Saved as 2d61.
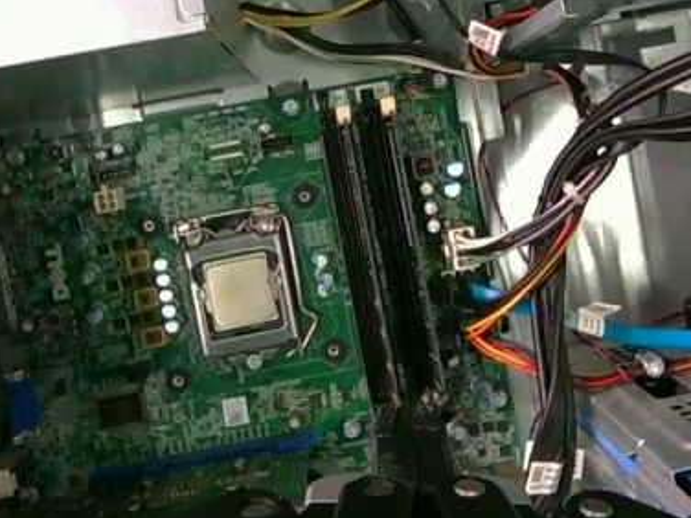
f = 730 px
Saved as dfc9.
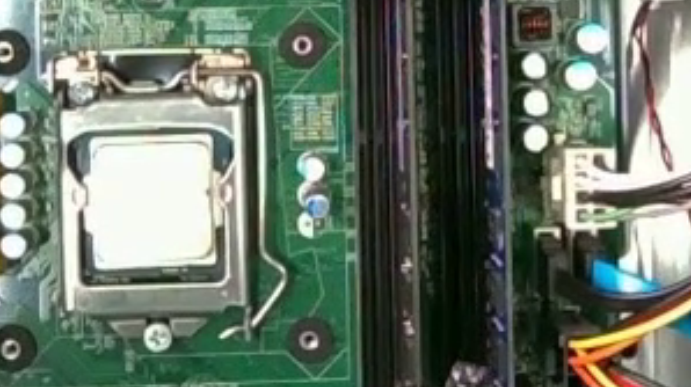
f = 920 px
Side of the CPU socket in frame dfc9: left.
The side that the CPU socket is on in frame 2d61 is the left.
